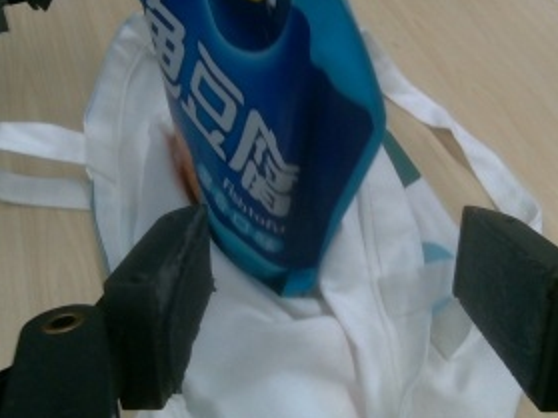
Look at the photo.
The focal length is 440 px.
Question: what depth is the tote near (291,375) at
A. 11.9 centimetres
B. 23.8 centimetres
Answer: B.

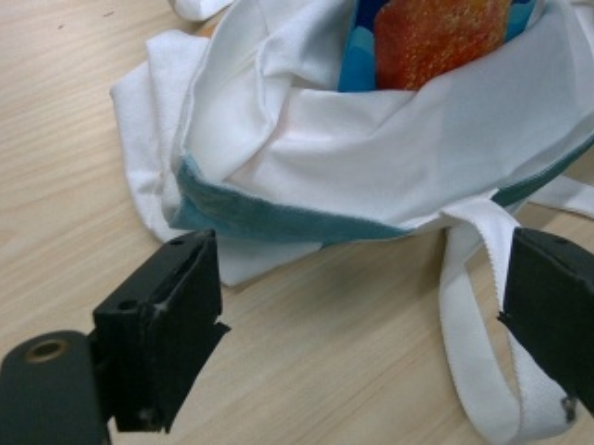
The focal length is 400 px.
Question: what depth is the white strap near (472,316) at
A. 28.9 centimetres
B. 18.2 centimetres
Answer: B.

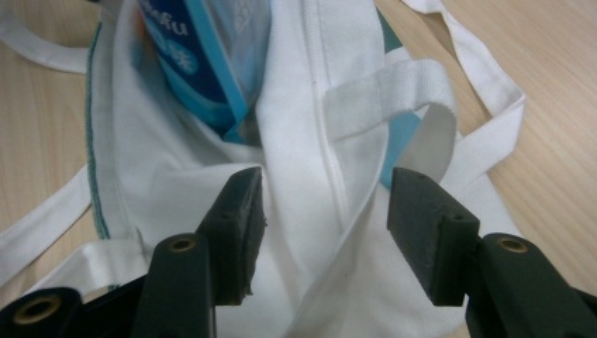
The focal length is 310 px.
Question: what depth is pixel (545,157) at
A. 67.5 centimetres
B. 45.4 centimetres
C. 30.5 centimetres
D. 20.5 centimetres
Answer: D.

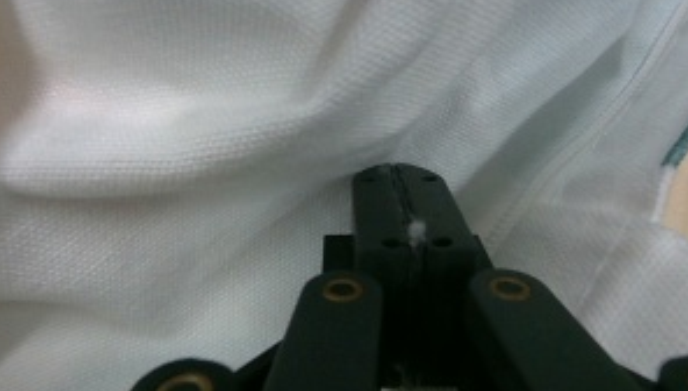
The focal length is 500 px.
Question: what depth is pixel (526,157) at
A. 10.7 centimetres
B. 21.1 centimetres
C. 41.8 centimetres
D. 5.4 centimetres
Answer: A.

